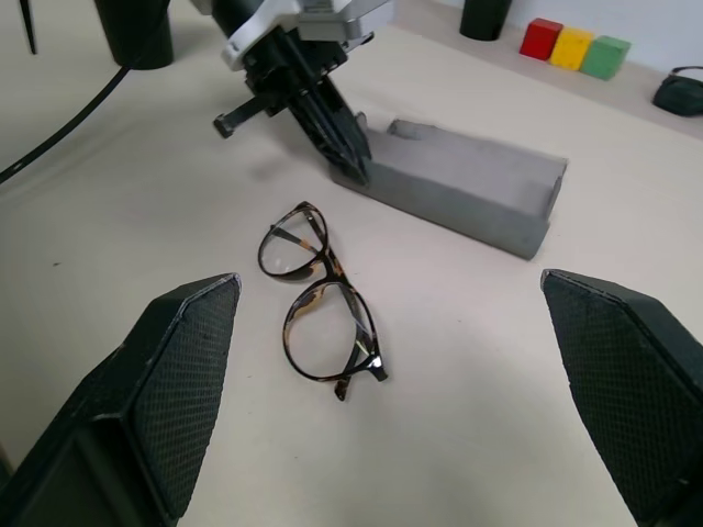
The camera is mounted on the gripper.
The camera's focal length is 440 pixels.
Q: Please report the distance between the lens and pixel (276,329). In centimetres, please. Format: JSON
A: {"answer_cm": 22.7}
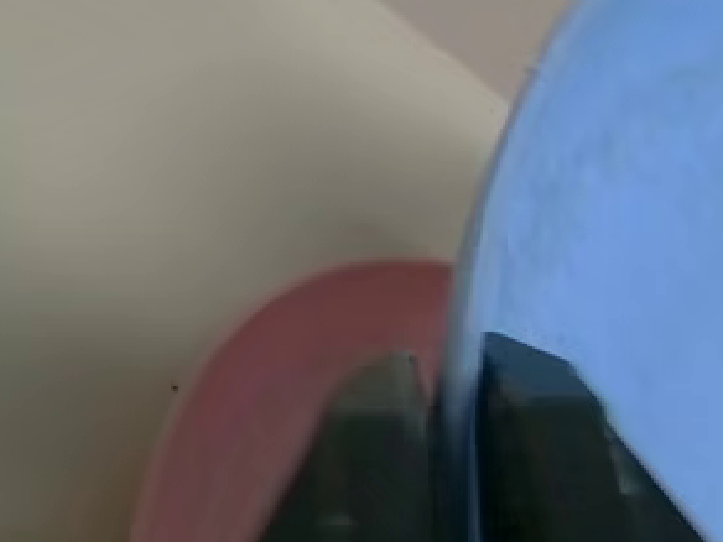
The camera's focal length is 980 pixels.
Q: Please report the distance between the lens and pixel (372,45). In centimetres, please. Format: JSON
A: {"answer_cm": 36.2}
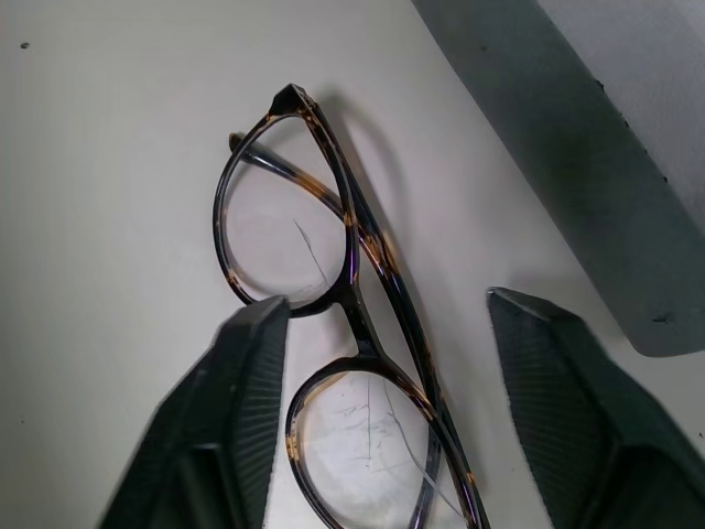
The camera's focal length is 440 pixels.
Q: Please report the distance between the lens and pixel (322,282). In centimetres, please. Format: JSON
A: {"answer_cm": 12.7}
